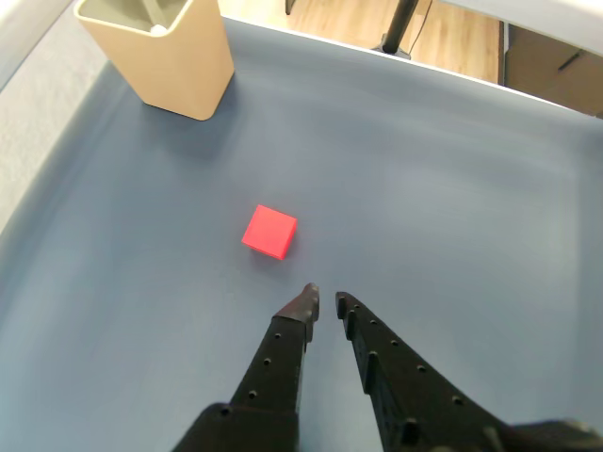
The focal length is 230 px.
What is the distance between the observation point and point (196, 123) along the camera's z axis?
11.99 inches

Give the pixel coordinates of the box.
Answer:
(173, 60)

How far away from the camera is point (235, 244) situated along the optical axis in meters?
0.270

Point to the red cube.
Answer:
[269, 232]

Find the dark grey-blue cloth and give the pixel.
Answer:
(452, 207)
